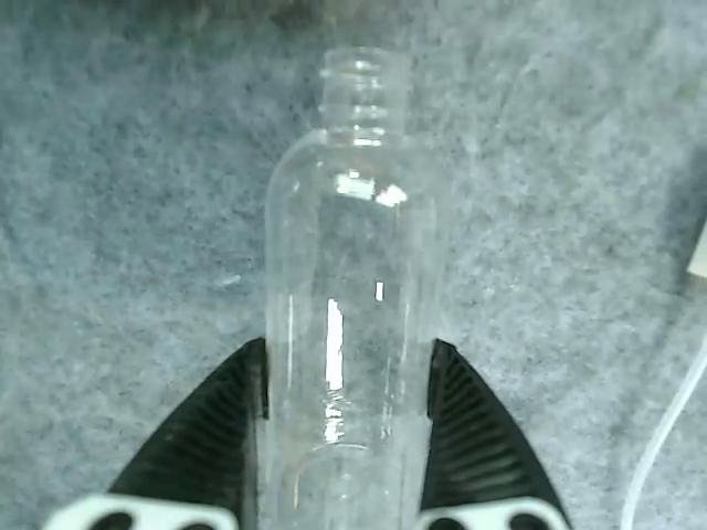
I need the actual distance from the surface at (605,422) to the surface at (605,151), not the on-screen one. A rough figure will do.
78 mm

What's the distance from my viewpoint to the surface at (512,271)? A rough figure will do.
133 mm

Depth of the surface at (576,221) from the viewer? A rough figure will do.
128 mm

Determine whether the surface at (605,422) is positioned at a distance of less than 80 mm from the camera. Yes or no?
no

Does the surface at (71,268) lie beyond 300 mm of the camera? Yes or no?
no

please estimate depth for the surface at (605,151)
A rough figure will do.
123 mm

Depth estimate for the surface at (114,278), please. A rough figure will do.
137 mm

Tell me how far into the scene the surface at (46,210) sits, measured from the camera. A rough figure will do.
133 mm

